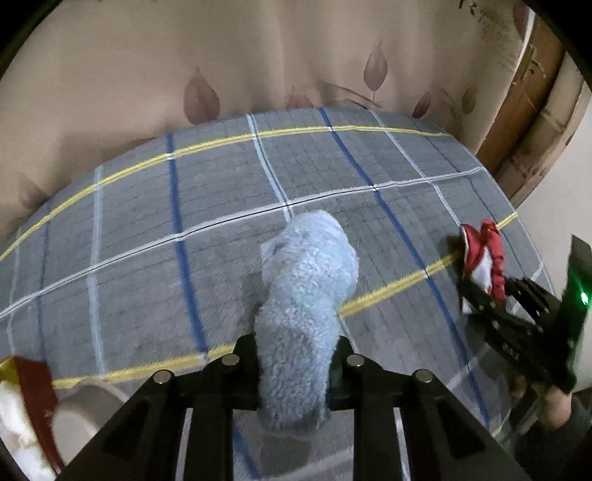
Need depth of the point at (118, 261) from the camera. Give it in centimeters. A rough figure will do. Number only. 17
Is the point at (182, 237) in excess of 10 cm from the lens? yep
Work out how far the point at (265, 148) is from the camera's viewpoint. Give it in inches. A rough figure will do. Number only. 9
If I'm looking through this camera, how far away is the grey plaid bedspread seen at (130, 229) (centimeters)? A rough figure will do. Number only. 18
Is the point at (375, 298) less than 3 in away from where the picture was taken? nope
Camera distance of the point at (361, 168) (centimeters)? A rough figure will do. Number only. 25
